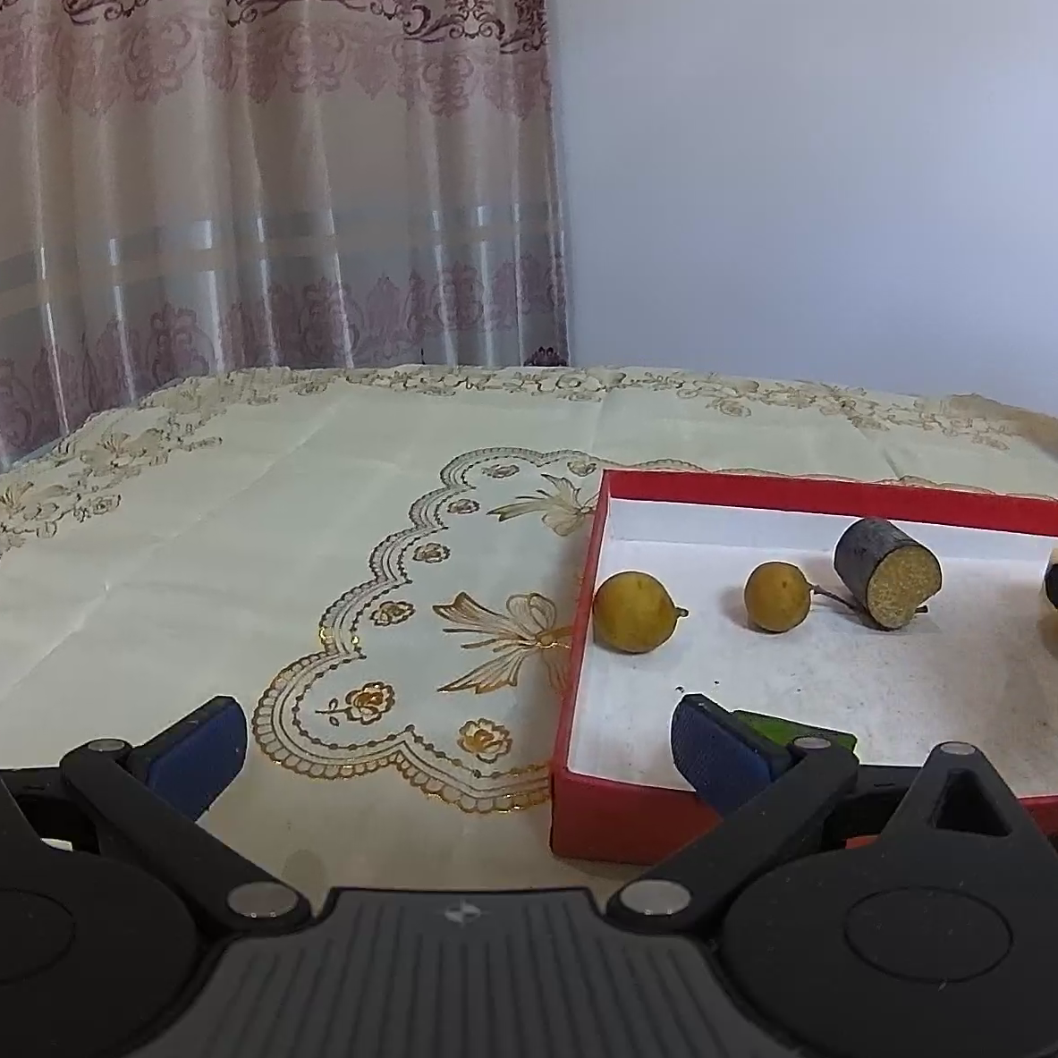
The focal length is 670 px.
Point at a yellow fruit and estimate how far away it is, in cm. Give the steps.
Pixel: (637, 615)
Edge pixels: (598, 588), (667, 639)
Size in pixels = sqrt((667 - 598)**2 + (639 - 588)**2) = 86 px
Physical size ~ 3.1 cm
Distance = focal length * physical size / size in pixels = 670 * 3.1 / 86 = 24.2 cm
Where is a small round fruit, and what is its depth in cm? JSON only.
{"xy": [776, 590], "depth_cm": 23.0}
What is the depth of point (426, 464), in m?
0.424
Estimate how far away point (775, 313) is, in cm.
107.6
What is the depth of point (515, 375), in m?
0.602
